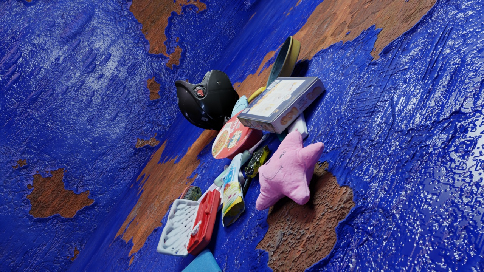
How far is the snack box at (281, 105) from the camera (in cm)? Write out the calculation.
Edges: (255, 129), (308, 76)
Physical size ≈ 20.0 cm
Size in pixels = √((308 - 255)² + (129 - 76)²) = 75 px
Focal length ≈ 350 px
Distance from the camera = focal length × physical size / size in pixels = 350 × 20.0 / 75 = 93.3 cm
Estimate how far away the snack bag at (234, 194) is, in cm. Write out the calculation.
Edges: (233, 157), (233, 222)
Physical size ≈ 16.8 cm
Size in pixels = 222 - 157 = 65 px
Distance from the camera = focal length × physical size / size in pixels = 350 × 16.8 / 65 = 90.5 cm
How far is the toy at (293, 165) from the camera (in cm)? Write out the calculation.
Edges: (292, 131), (271, 206)
Physical size ≈ 16.0 cm
Size in pixels = √((292 - 271)² + (206 - 131)²) = 78 px
Distance from the camera = focal length × physical size / size in pixels = 350 × 16.0 / 78 = 71.8 cm
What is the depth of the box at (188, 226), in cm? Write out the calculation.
Edges: (214, 188), (192, 255)
Physical size ≈ 18.3 cm
Size in pixels = √((214 - 192)² + (255 - 188)²) = 71 px
Distance from the camera = focal length × physical size / size in pixels = 350 × 18.3 / 71 = 90.2 cm
